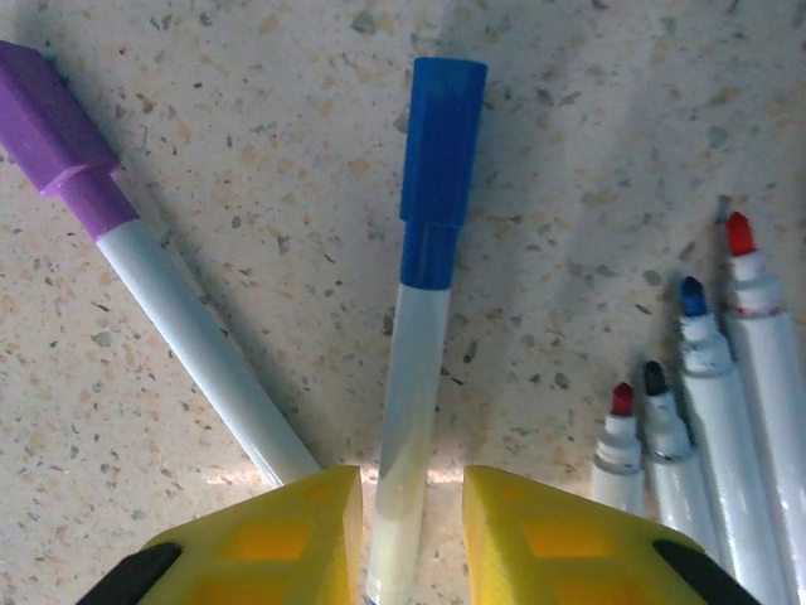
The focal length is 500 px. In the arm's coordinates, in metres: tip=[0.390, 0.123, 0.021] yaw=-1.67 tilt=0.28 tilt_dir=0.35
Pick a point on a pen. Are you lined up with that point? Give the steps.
Pen: at (409, 415)
Going straight down, the gripper lands at: (413, 484)
Error right in the picture: about 0.000 m
Error up in the picture: about 0.015 m
Picture right, in the arm's axes = (cos(yaw), sin(yaw)) = (cos(-1.67), sin(-1.67)) = (-0.099, -0.995)
Picture up, in the arm's axes = (-sin(yaw), cos(yaw)) = (0.995, -0.099)
Move = error right * picture right + error up * picture up = 0.000 * (-0.099, -0.995) + 0.015 * (0.995, -0.099) = (0.015, -0.001) m
Target = tip + move = (0.390, 0.123) + (0.015, -0.001) = (0.405, 0.122) m
Distance to move = sqrt(0.015^2 + (-0.001)^2) = 0.015 m
Lined up (within 0.02 m)? 0.015 < 0.02, so yes
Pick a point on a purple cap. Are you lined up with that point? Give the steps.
Purple cap: at (51, 126)
Going straight down, the gripper lands at: (413, 484)
Error right in the picture: about -0.060 m
Error up in the picture: about 0.066 m
Picture right, in the arm's axes = (cos(yaw), sin(yaw)) = (cos(-1.67), sin(-1.67)) = (-0.099, -0.995)
Picture up, in the arm's axes = (-sin(yaw), cos(yaw)) = (0.995, -0.099)
Move = error right * picture right + error up * picture up = -0.060 * (-0.099, -0.995) + 0.066 * (0.995, -0.099) = (0.072, 0.053) m
Target = tip + move = (0.390, 0.123) + (0.072, 0.053) = (0.462, 0.176) m
Distance to move = sqrt(0.072^2 + 0.053^2) = 0.089 m
Lined up (within 0.02 m)? 0.089 >= 0.02, so no
